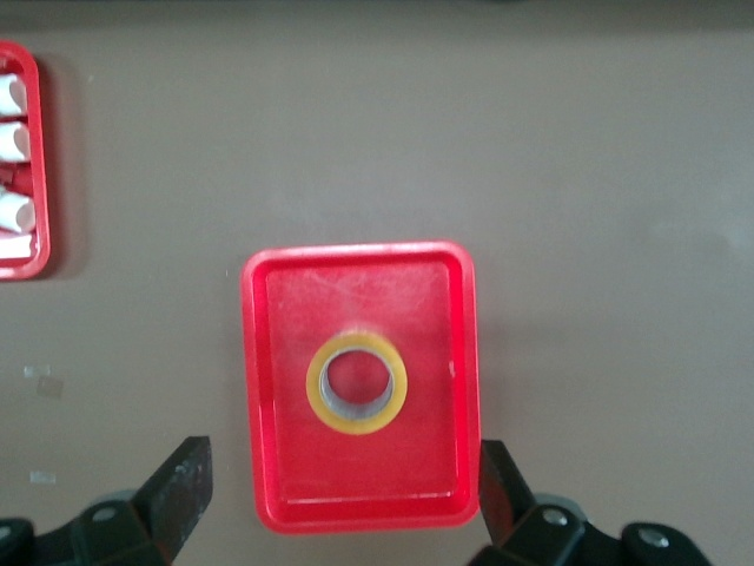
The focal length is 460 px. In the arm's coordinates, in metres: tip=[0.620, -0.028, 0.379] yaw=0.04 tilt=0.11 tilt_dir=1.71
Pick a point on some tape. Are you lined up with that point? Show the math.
Tape: at (349, 418)
Spot straight below the gripper: (370, 336)
Offset right in the image ~ -0.026 m
Offset up in the image ~ -0.093 m
Image right, in the arm's axes = (cos(yaw), sin(yaw)) = (cos(0.04), sin(0.04)) = (0.999, 0.040)
Image up, in the arm's axes = (-sin(yaw), cos(yaw)) = (-0.040, 0.999)
Move = offset right * image right + offset up * image up = -0.026 * (0.999, 0.040) + (-0.093) * (-0.040, 0.999) = (-0.022, -0.094) m
Goal = tip + move = (0.620, -0.028) + (-0.022, -0.094) = (0.598, -0.122) m
Length of the move = sqrt((-0.022)**2 + (-0.094)**2) = 0.097 m
Lined up (within 0.02 m)? 0.097 >= 0.02, so no
